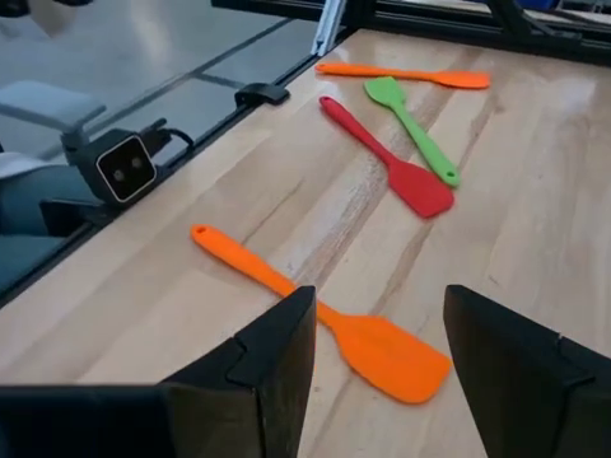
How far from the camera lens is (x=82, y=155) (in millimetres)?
323

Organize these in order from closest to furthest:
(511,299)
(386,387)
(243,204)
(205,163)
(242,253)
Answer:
(386,387)
(511,299)
(242,253)
(243,204)
(205,163)

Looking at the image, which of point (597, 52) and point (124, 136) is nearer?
point (124, 136)

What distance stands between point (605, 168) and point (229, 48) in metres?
2.79

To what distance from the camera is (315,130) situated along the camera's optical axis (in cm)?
41.8

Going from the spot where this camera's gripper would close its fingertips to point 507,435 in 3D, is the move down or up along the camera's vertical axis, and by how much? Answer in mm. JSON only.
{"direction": "down", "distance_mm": 19}

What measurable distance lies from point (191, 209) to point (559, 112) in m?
0.37

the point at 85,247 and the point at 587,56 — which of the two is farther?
the point at 587,56

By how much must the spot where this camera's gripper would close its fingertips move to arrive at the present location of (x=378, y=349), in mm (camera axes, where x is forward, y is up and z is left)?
(130, -51, -24)

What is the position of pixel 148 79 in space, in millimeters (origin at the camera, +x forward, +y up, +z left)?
(2501, 877, 918)

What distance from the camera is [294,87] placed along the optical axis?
1.606ft

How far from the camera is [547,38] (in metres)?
0.48

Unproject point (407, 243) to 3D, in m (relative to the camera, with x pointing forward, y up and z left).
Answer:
(0.297, -0.011, -0.075)

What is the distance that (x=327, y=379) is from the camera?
23.1 centimetres

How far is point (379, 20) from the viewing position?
58.8 centimetres

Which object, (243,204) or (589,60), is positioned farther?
(589,60)

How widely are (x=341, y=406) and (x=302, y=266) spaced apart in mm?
103

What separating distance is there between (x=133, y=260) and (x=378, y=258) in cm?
17.9

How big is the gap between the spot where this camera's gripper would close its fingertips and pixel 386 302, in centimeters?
16.2

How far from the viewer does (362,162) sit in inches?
14.73

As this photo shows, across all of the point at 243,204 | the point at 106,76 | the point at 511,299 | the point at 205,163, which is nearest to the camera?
the point at 511,299

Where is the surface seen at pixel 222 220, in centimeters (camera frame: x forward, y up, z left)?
(33.5, 0.6, 6.5)

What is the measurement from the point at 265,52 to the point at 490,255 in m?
2.73

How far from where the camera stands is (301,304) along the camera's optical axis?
0.09 metres

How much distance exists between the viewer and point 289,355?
75mm

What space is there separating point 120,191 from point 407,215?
0.23m

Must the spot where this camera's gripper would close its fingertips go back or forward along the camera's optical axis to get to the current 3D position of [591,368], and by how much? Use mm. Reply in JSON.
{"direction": "back", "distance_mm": 48}
